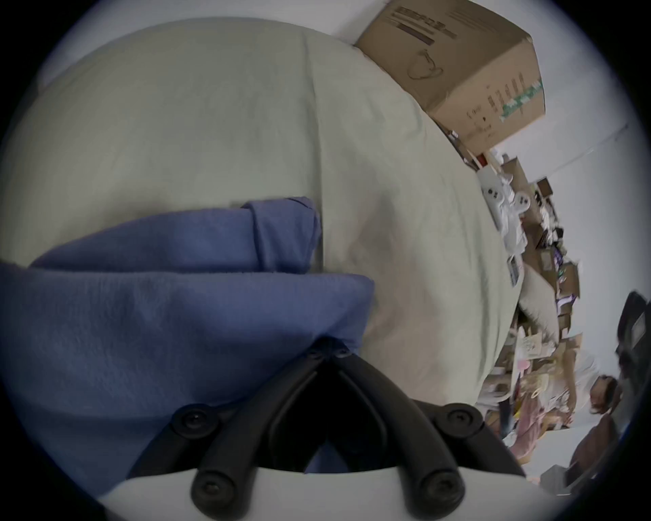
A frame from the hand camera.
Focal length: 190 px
Q1. how far away is the spot at (198, 126) from the camera in this shot
(in centimetres) Number only.
A1. 8.6

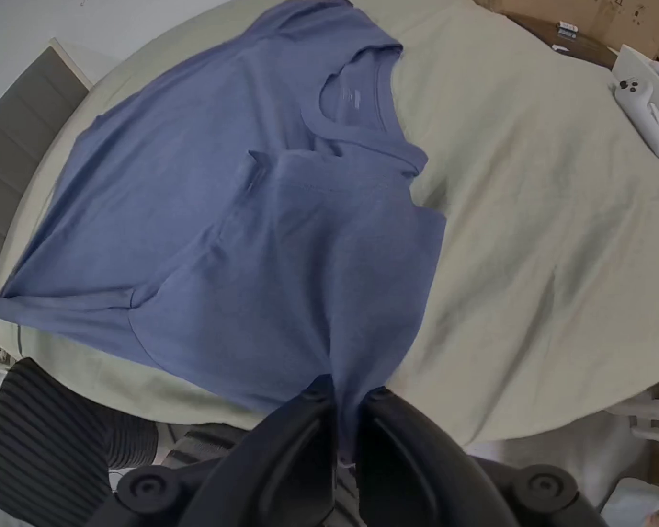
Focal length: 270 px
Q2. how far away is the spot at (273, 364) from the camera in this shot
(in centimetres) Number only.
A2. 14.0

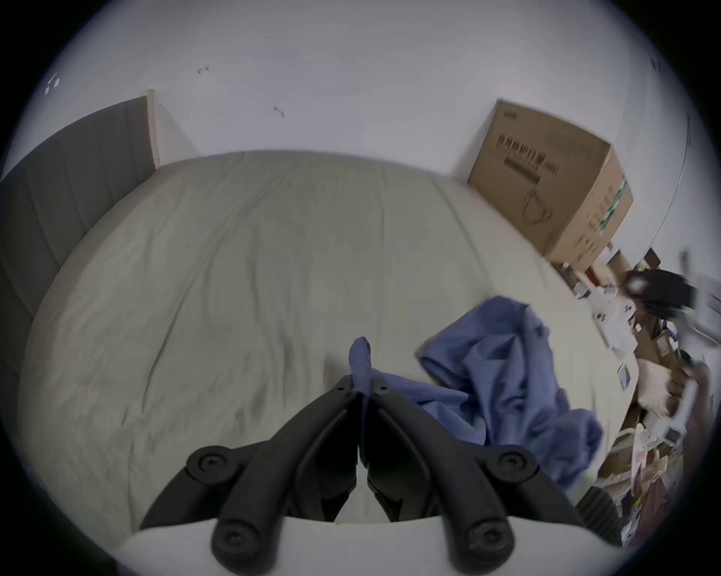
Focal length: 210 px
Q3. how far away is the spot at (498, 337) from the camera in this shot
(in centimetres) Number only.
A3. 23.7

